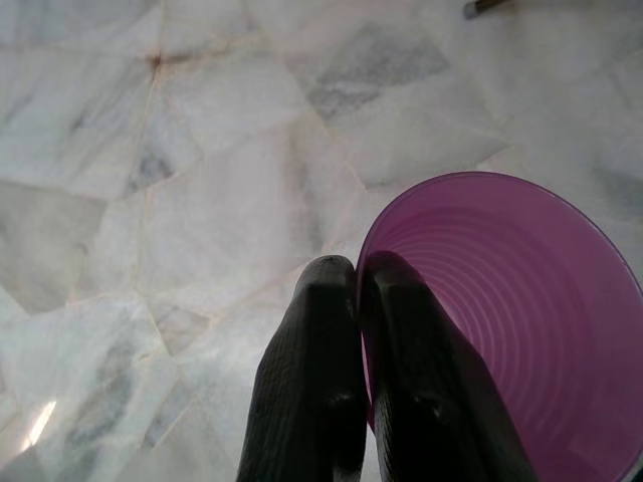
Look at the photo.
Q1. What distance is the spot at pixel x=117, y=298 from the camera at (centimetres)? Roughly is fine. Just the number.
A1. 85

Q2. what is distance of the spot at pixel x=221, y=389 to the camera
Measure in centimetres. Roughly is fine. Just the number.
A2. 77

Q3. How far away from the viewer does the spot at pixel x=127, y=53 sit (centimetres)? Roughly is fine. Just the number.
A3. 98

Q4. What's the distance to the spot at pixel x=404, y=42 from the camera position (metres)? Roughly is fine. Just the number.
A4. 0.84

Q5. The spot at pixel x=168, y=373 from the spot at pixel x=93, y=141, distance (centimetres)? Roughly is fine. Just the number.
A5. 56

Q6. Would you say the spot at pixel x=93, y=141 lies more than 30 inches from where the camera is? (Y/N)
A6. Y

